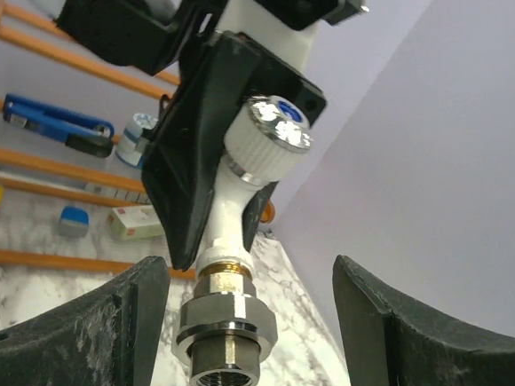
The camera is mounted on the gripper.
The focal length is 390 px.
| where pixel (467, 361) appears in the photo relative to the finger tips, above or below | Below. |
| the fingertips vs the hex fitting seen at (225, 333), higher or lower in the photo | Higher. |
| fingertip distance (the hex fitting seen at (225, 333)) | 0.027 meters. |
